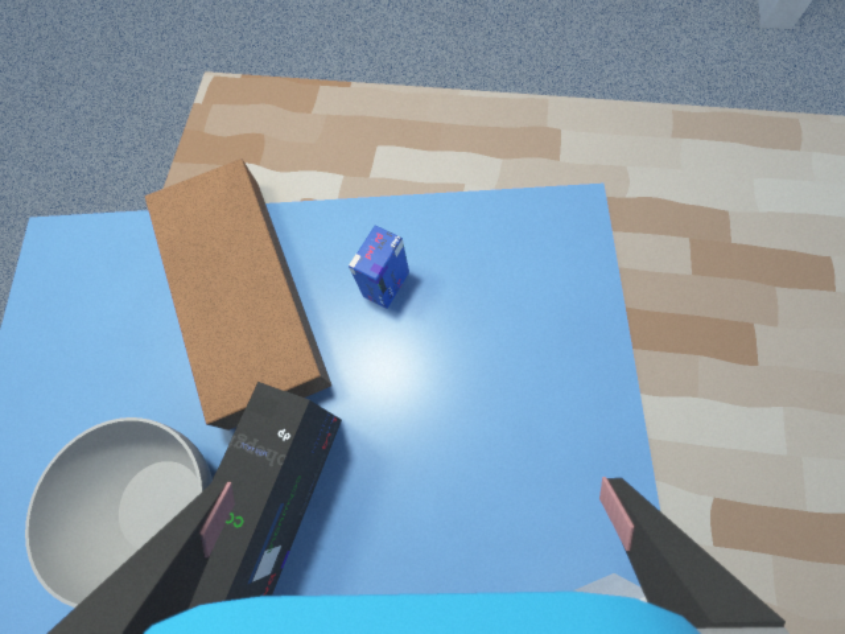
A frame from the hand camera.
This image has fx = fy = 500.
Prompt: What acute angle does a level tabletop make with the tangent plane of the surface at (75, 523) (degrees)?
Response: roughly 62°

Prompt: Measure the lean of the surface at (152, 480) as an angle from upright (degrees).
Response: roughly 90°

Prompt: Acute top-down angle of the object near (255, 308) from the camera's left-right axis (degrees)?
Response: roughly 67°

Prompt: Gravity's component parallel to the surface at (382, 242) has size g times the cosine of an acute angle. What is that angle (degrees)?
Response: roughly 90°

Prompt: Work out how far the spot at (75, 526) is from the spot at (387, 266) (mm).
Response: roughly 267 mm

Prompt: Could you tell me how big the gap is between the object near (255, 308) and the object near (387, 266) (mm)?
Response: roughly 46 mm

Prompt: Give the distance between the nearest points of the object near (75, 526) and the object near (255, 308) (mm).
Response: roughly 13 mm

